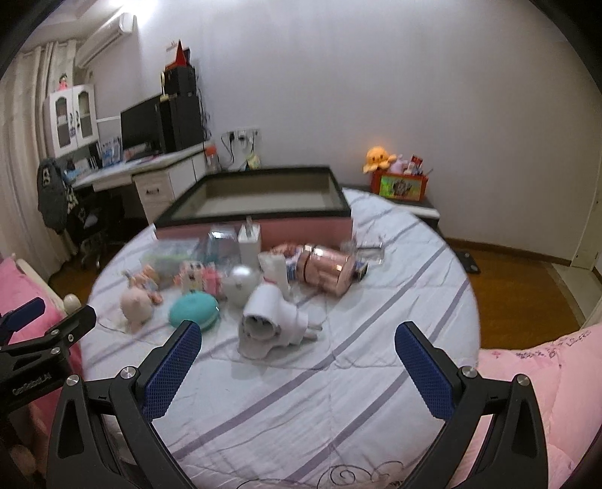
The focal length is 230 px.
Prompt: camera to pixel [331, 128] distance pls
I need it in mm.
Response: 1260 mm or so.

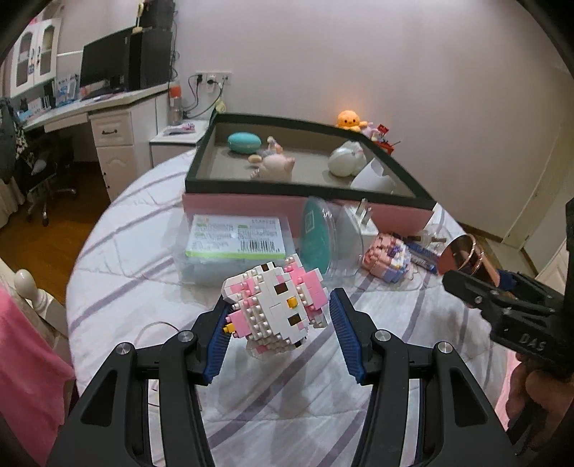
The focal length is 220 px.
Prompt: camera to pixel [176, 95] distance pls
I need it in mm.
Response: 1020 mm or so.

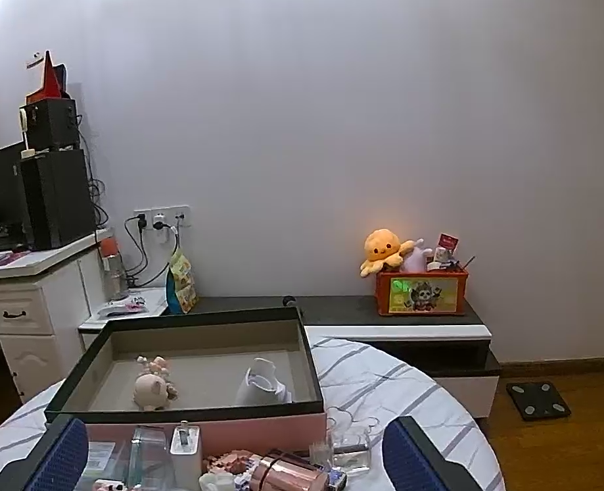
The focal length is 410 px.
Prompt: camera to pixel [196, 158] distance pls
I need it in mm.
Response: 1521 mm or so.

